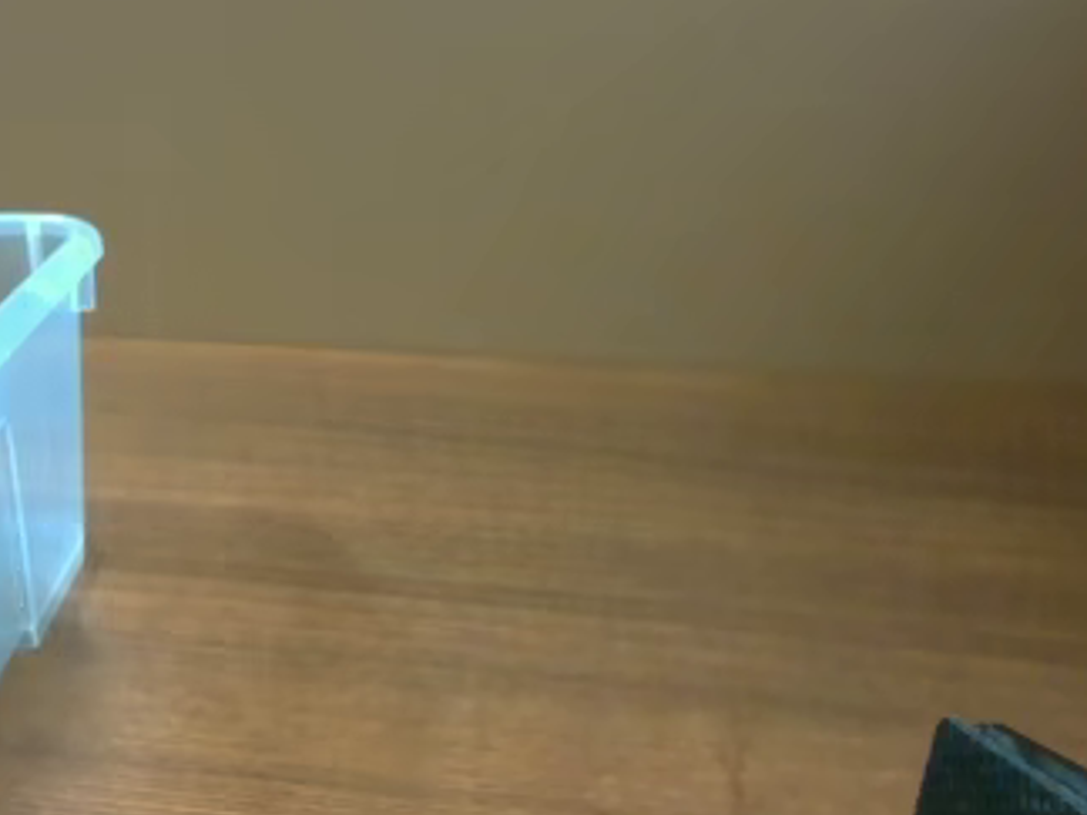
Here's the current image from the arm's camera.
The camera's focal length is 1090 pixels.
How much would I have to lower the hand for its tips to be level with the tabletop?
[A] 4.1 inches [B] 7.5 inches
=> [B] 7.5 inches
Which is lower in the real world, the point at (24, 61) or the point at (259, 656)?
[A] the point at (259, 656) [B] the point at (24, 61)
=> [A] the point at (259, 656)
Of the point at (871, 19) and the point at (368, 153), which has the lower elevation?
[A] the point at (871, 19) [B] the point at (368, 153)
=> [B] the point at (368, 153)
